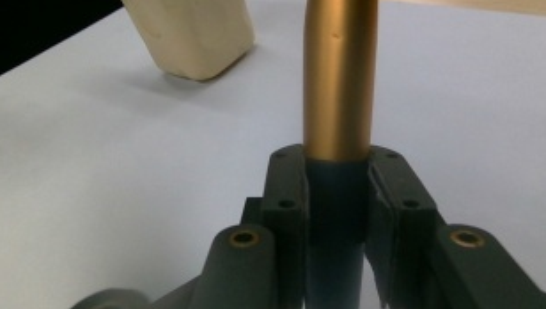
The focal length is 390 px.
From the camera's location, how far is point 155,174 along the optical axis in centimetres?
27.6

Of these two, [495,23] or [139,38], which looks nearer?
[495,23]

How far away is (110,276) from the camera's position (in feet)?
0.729

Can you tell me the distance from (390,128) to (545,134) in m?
0.089

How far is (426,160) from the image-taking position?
22.1 cm

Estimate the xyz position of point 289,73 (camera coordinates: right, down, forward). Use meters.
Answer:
(0.015, -0.069, 0.328)

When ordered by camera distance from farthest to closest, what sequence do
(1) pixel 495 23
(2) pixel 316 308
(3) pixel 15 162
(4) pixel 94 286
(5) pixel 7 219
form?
(3) pixel 15 162
(1) pixel 495 23
(5) pixel 7 219
(4) pixel 94 286
(2) pixel 316 308

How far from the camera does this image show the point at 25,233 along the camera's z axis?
0.267 meters

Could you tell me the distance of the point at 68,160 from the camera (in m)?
0.317

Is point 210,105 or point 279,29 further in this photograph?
point 279,29

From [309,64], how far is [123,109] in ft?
1.017

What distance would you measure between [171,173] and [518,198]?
21.4cm

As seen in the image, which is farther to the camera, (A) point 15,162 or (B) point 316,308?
(A) point 15,162

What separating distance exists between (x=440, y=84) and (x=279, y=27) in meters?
0.189

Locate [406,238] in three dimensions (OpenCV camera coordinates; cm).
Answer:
(2.4, 1.5, 6.7)

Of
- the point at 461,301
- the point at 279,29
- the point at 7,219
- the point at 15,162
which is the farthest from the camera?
the point at 279,29

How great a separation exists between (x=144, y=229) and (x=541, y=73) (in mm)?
280

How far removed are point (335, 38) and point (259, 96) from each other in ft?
0.793

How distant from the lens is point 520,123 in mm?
222

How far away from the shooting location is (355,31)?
0.245 ft

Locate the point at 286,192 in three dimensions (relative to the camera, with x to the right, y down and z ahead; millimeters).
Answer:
(3, 7, 72)

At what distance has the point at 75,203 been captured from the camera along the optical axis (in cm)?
27.7

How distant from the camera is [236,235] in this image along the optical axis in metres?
0.065
